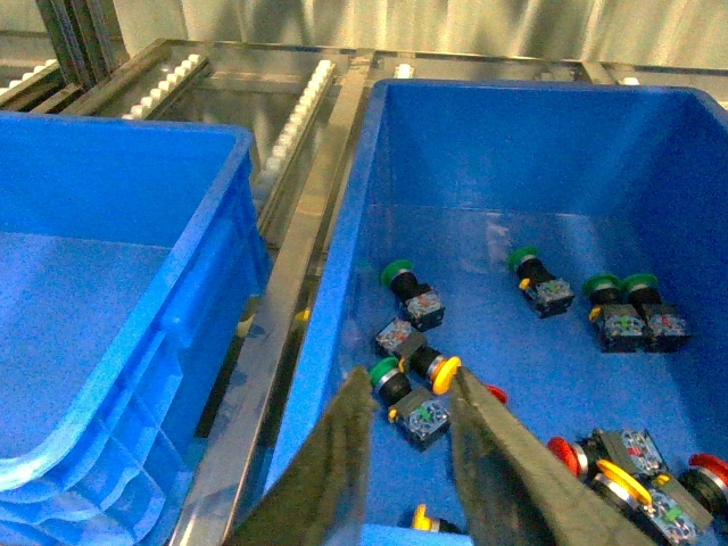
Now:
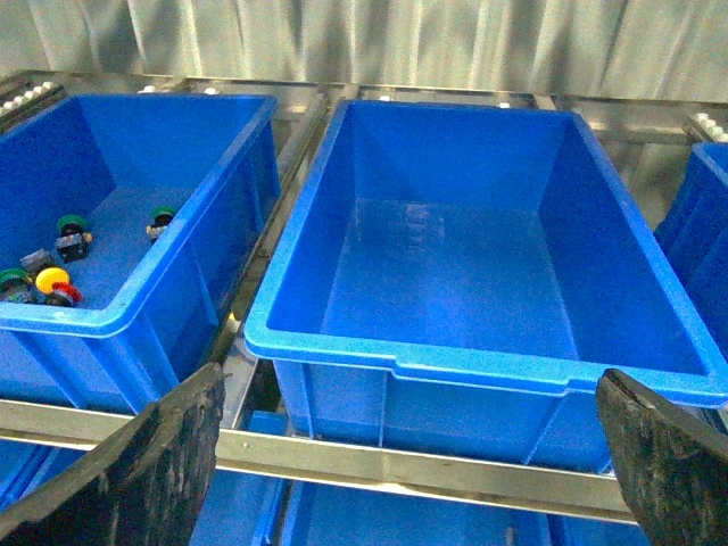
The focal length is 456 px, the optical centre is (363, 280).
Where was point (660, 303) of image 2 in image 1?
out of view
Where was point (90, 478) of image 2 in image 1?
on the gripper
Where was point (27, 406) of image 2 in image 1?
out of view
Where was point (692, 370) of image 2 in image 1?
out of view
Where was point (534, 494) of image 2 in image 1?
out of view
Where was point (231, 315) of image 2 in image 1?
hidden
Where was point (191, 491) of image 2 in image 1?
on the gripper
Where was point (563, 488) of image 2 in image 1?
out of view
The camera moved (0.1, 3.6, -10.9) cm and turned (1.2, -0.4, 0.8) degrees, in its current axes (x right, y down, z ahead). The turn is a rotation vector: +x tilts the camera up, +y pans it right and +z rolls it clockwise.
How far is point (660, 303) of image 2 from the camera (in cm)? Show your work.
Match in image 1: out of view, so can't triangulate
Depth by eye ≈ 37.4 cm
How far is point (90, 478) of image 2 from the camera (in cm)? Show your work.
Match in image 1: it moves with the camera, so can't triangulate
Depth by eye ≈ 6.4 cm
